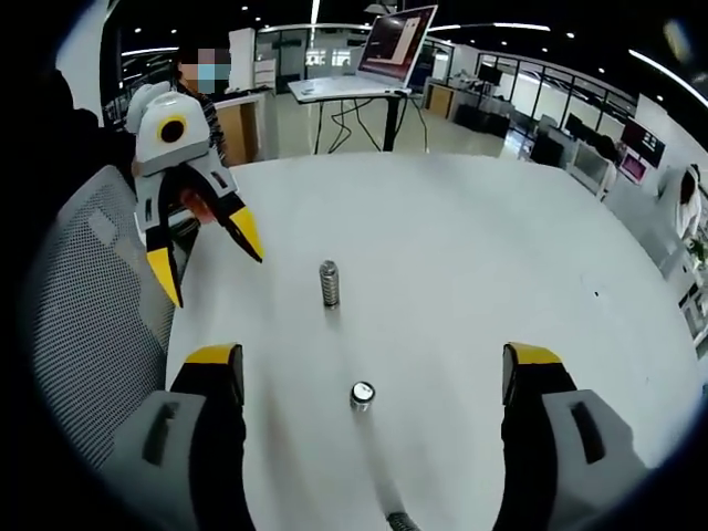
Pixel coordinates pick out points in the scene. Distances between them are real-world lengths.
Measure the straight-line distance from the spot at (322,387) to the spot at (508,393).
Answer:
Straight line: 148 mm.
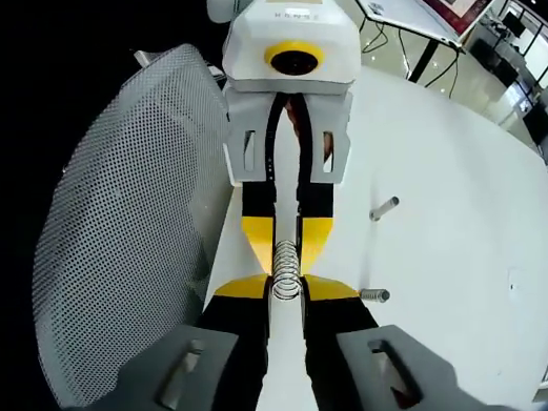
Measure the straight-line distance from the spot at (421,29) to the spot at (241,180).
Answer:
Straight line: 564 mm.
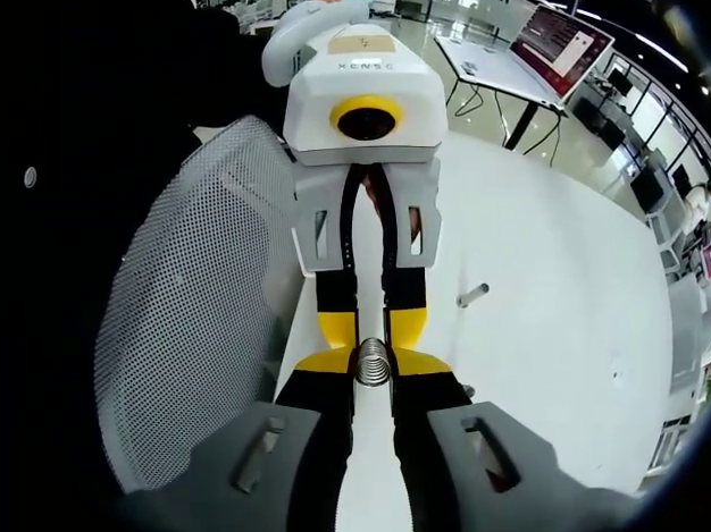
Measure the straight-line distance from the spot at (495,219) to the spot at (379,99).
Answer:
Straight line: 372 mm.
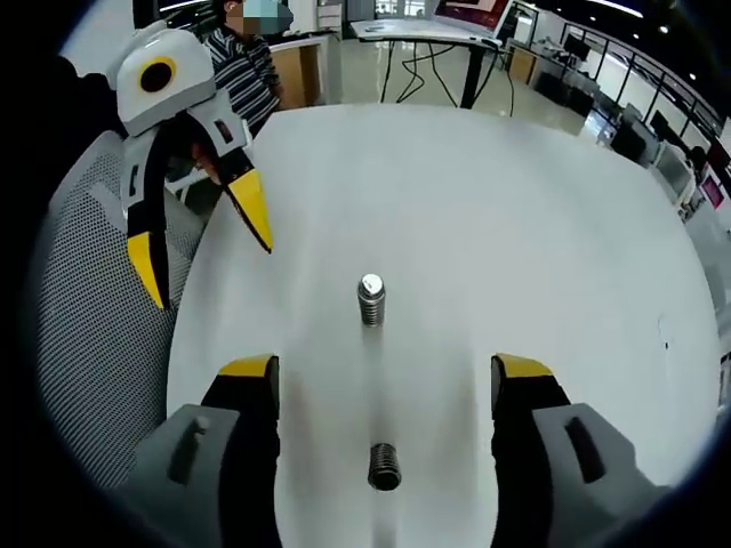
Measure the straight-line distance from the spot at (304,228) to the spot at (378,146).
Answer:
Straight line: 173 mm.
